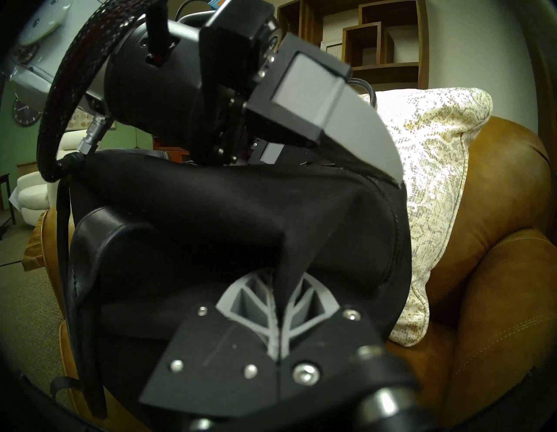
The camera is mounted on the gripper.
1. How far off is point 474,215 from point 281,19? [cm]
Approx. 198.8 centimeters
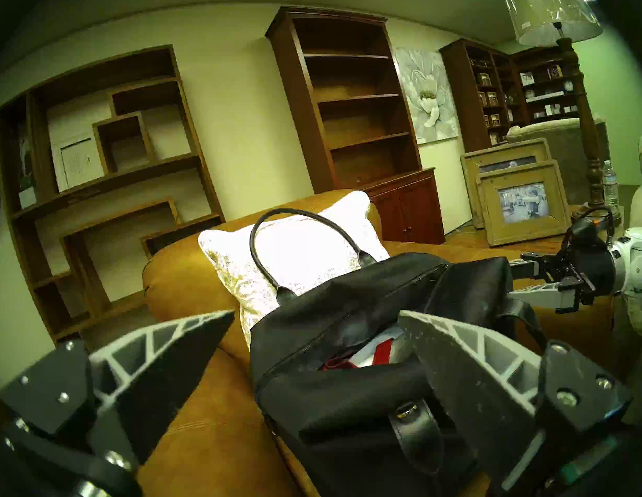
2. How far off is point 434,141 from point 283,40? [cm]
Approx. 186.4 centimeters
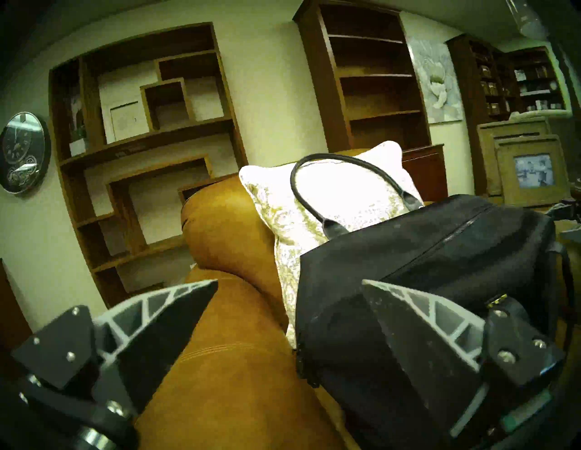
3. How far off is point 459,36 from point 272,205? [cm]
Approx. 352.5 centimeters
